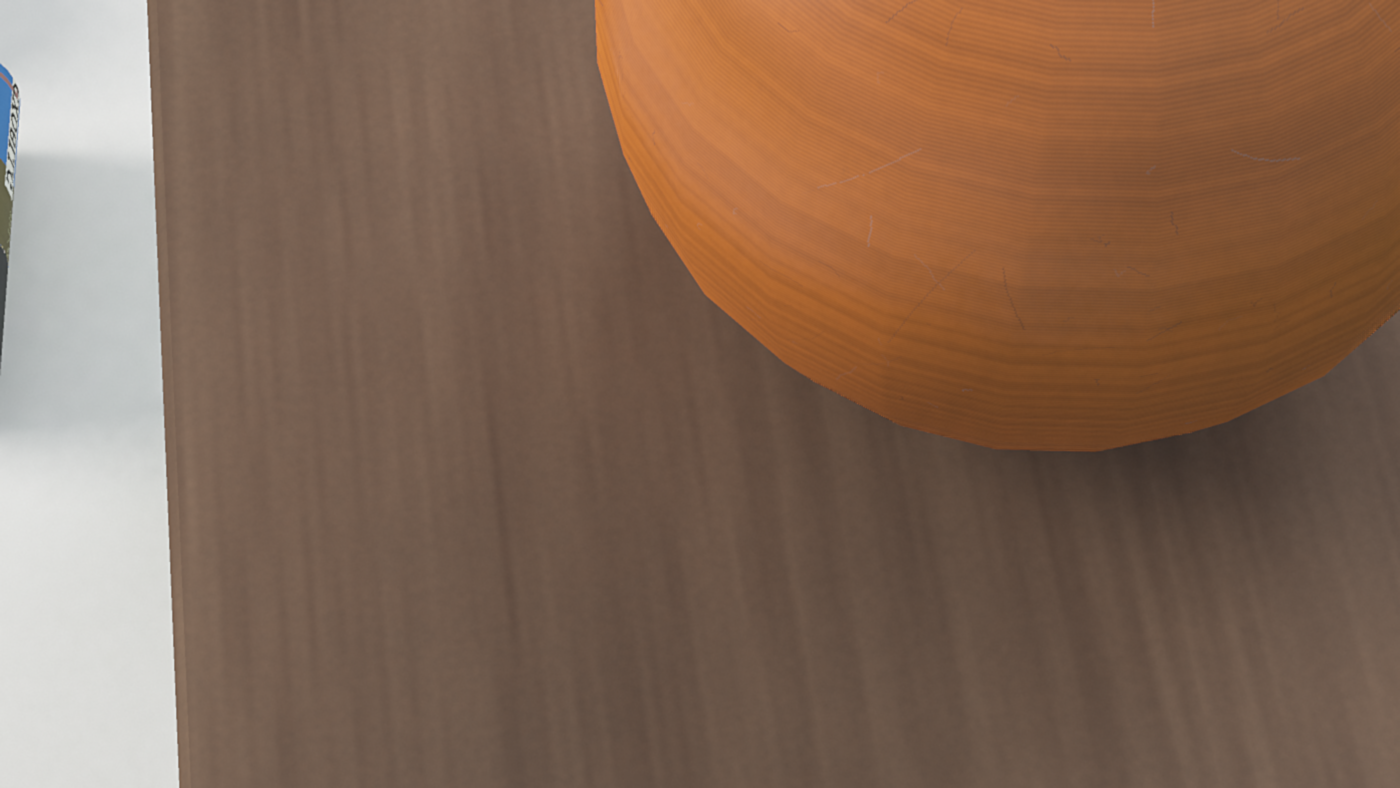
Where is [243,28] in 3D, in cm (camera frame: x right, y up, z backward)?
(-4.0, 3.2, -28.5)

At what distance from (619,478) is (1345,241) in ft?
0.213

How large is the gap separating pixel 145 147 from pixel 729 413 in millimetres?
339

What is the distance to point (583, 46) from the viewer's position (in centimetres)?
28.4

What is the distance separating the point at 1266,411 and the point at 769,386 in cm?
4.0

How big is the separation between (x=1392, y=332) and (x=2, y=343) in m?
0.325

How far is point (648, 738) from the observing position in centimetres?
24.6

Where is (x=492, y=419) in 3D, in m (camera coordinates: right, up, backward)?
(-0.017, -0.002, -0.262)

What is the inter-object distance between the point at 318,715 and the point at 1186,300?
74 millimetres

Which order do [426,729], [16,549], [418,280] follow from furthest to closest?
[16,549] → [418,280] → [426,729]

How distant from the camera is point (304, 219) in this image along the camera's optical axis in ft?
0.897

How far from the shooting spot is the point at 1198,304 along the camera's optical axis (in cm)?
22.1

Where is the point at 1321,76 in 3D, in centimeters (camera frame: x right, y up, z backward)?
(4.1, 2.1, -21.5)

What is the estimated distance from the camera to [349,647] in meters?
0.250

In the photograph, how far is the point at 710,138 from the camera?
0.742 feet

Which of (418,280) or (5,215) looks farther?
(5,215)

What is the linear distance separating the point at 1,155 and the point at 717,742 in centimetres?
33.7

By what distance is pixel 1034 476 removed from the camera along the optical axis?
0.259 meters

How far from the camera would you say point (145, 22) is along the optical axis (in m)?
0.599

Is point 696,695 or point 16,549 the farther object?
point 16,549

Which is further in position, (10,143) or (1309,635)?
(10,143)

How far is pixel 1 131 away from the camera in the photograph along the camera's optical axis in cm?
55.6

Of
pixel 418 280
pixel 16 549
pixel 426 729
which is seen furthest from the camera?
pixel 16 549
